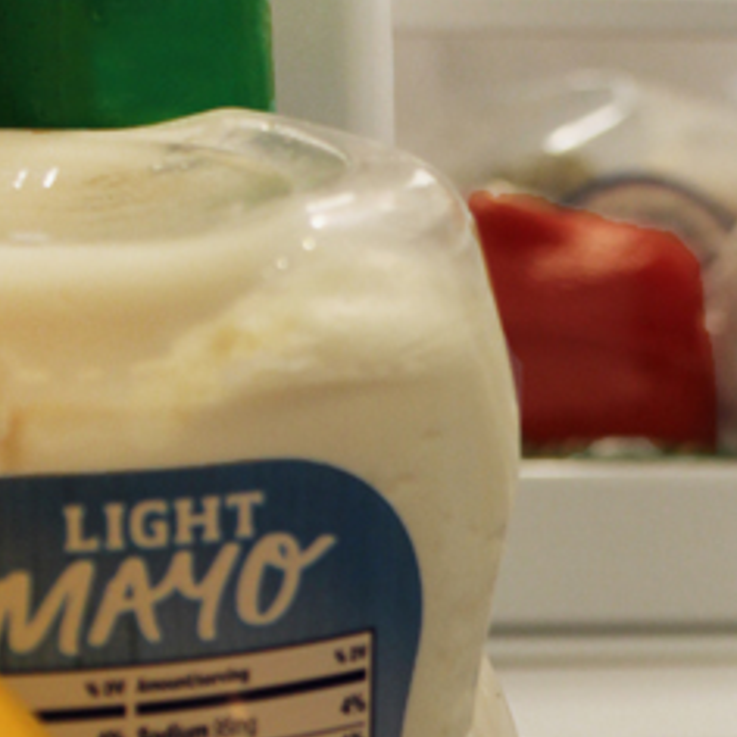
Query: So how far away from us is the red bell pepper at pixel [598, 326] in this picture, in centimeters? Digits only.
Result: 80.7
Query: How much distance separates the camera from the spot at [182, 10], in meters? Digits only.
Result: 0.429
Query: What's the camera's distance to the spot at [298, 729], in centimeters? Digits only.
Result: 40.3
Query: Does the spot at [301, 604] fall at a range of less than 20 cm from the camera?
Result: no
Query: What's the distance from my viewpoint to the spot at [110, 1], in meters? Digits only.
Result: 0.427
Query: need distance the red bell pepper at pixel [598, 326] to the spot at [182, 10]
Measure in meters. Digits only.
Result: 0.381
